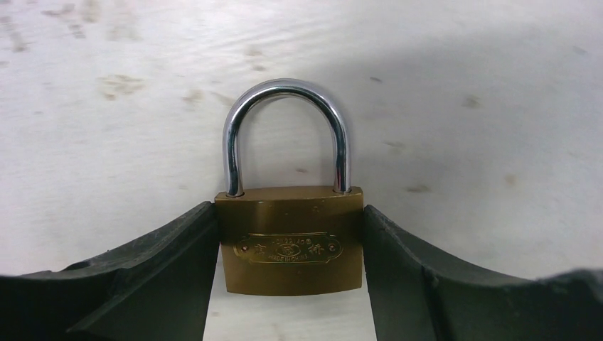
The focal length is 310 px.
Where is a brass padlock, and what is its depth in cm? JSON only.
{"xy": [289, 226], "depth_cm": 13.6}
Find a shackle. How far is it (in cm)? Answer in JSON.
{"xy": [287, 88], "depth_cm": 13.4}
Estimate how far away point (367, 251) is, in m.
0.126
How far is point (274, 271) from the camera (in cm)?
14.1
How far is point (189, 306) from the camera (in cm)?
10.3
